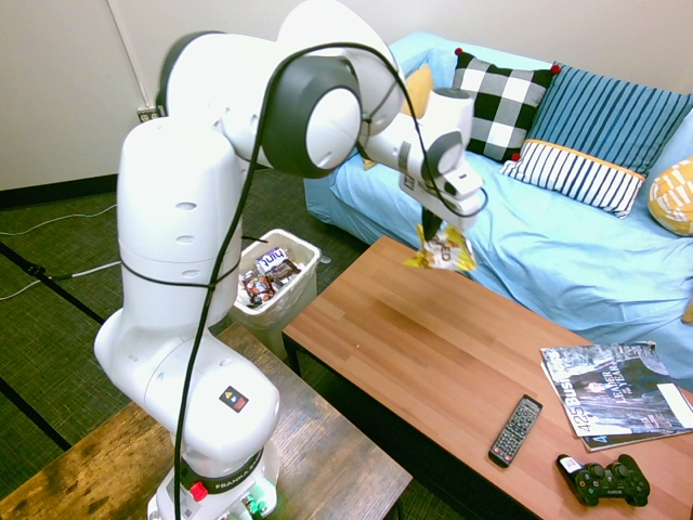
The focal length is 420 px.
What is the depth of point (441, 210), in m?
0.88
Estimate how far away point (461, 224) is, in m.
0.84
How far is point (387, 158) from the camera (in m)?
0.75
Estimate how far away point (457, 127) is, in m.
0.73
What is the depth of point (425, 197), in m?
0.91
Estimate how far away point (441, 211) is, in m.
0.88
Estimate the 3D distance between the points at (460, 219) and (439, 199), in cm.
6.6
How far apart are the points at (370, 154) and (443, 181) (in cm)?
15.3
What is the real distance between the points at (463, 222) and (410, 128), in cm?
22.5
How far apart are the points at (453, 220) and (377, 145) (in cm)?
23.2
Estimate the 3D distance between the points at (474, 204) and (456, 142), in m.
0.15
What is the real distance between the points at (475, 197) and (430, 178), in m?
0.14
